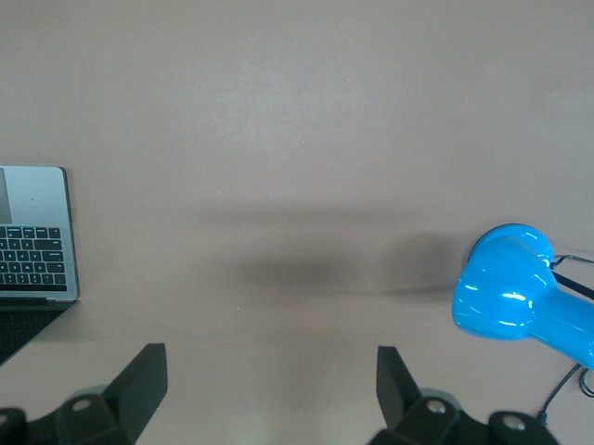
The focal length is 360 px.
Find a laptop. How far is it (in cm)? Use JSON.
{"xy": [38, 263], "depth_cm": 55.3}
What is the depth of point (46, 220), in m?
0.539
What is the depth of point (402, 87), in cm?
52.8
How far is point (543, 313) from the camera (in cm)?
32.7
